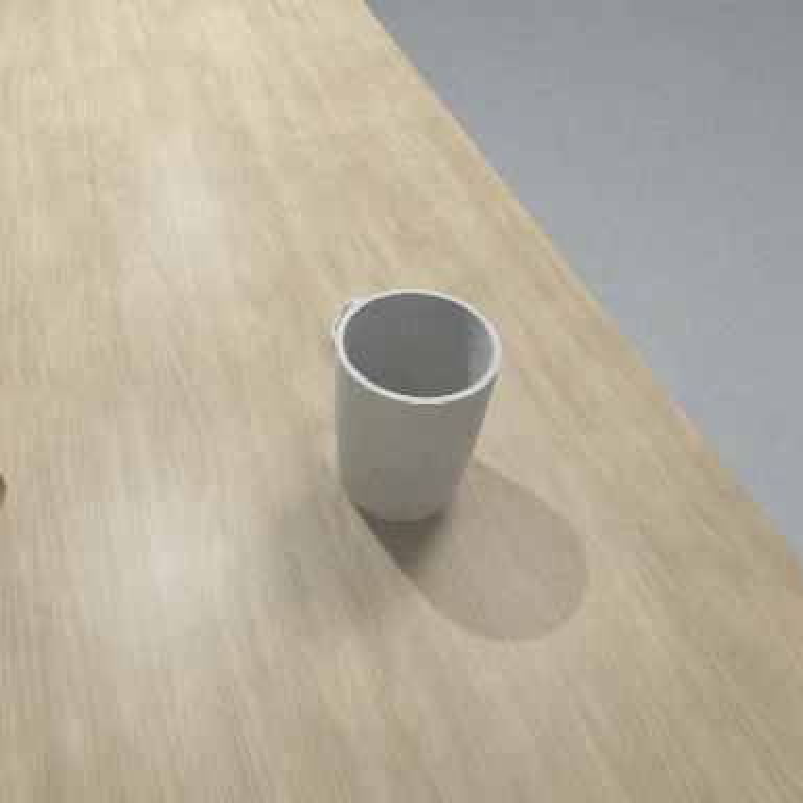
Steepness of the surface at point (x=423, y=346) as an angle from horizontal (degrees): 88
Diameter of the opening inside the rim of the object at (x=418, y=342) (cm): 7.8
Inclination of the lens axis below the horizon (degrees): 47
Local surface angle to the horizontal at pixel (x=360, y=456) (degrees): 87
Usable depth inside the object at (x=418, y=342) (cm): 10.5
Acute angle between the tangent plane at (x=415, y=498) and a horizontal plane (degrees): 85
